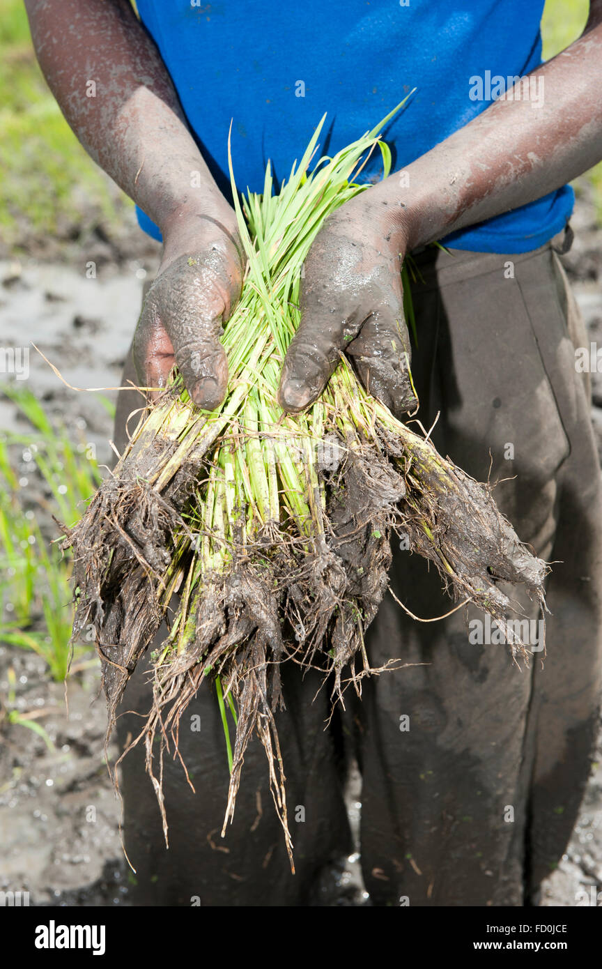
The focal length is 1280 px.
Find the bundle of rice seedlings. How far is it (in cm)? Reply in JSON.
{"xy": [274, 509], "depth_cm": 84.6}
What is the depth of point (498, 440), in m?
1.002
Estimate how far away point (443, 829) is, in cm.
114.0
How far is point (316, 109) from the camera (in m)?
0.924
